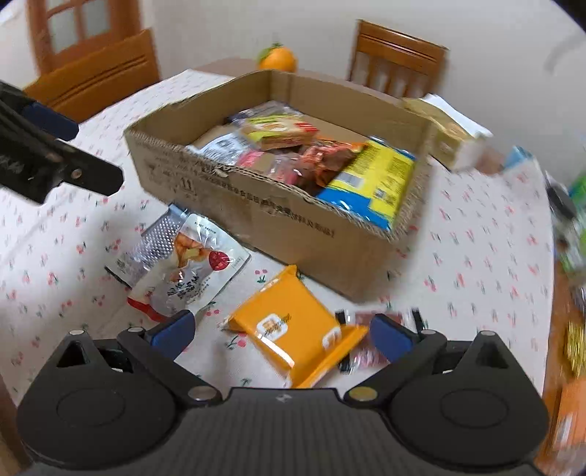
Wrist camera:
Comparing point (141,188) and point (441,364), the more distant object is point (141,188).
The distance from the camera to point (244,36) is 113.1 cm.
The distance from the camera to point (274,63) is 44.1 cm.
The distance from point (209,140) to point (274,63) is 28.5 cm.
From the viewpoint of this photo, point (174,92) is 44.1 cm away.
The distance of point (244,36) from point (141,188) is about 140.0 cm.
